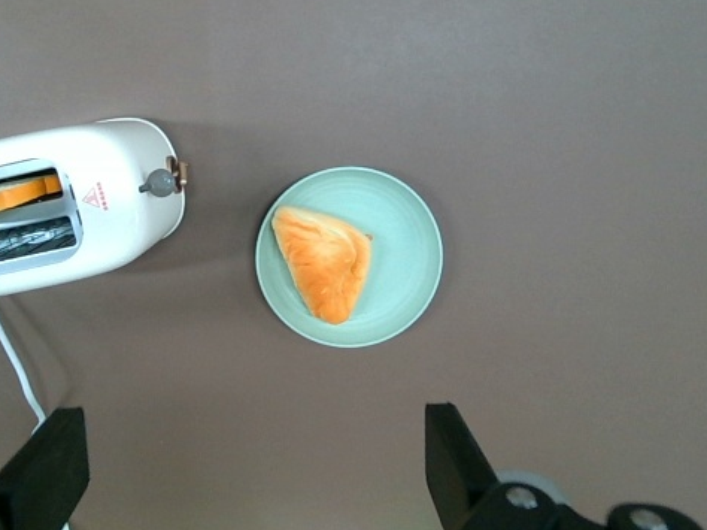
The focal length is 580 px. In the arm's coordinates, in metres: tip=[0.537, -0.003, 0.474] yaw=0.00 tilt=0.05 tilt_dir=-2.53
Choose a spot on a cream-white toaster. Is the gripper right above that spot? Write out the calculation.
Cream-white toaster: pixel (118, 211)
Spot straight below the gripper: (309, 183)
Offset right in the image ~ -0.153 m
Offset up in the image ~ -0.001 m
Image right, in the arm's axes = (cos(yaw), sin(yaw)) = (cos(0.00), sin(0.00)) = (1.000, 0.000)
Image up, in the arm's axes = (-sin(yaw), cos(yaw)) = (0.000, 1.000)
Move = offset right * image right + offset up * image up = -0.153 * (1.000, 0.000) + (-0.001) * (0.000, 1.000) = (-0.153, -0.001) m
New position = tip + move = (0.537, -0.003) + (-0.153, -0.001) = (0.384, -0.004) m
Distance to move = sqrt((-0.153)**2 + (-0.001)**2) = 0.153 m
Lined up (within 0.02 m)? 0.153 >= 0.02, so no
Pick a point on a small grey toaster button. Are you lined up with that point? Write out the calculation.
Small grey toaster button: pixel (158, 182)
Spot straight below the gripper: (309, 183)
Offset right in the image ~ -0.124 m
Offset up in the image ~ 0.019 m
Image right, in the arm's axes = (cos(yaw), sin(yaw)) = (cos(0.00), sin(0.00)) = (1.000, 0.000)
Image up, in the arm's axes = (-sin(yaw), cos(yaw)) = (0.000, 1.000)
Move = offset right * image right + offset up * image up = -0.124 * (1.000, 0.000) + 0.019 * (0.000, 1.000) = (-0.124, 0.019) m
New position = tip + move = (0.537, -0.003) + (-0.124, 0.019) = (0.413, 0.016) m
Distance to move = sqrt((-0.124)**2 + 0.019**2) = 0.125 m
Lined up (within 0.02 m)? 0.125 >= 0.02, so no
